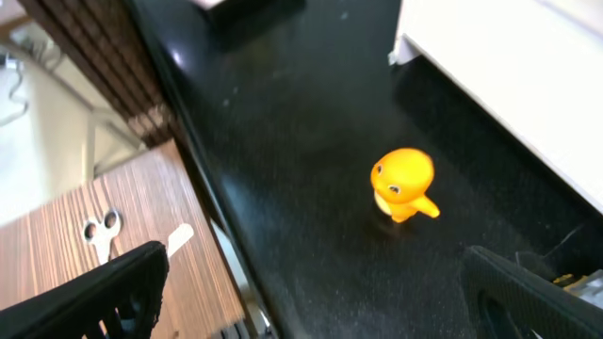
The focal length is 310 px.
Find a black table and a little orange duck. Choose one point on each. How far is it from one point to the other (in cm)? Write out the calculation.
Black table: at (311, 122), depth ~ 53.3 cm
Little orange duck: at (405, 184), depth ~ 31.0 cm
Difference in the image plane ~ 12.8 cm
Depth difference = 53.3 - 31.0 = 22.3 cm
Total distance = sqrt(difference in the image plane**2 + depth difference**2) = sqrt(12.8**2 + 22.3**2) = 25.7 cm
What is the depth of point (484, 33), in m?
0.453
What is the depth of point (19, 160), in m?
1.827
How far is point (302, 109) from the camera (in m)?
0.548
